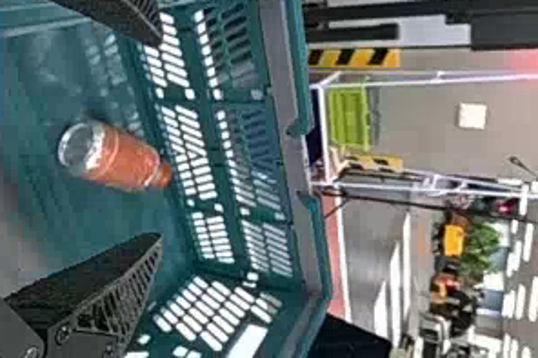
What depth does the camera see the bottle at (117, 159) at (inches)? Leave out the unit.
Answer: 16.7
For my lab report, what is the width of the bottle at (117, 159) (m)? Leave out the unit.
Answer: 0.064
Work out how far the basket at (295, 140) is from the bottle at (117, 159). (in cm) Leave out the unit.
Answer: 19.6
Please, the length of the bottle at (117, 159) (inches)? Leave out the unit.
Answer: 5.5
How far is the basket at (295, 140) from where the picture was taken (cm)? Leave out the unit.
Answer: 46.5
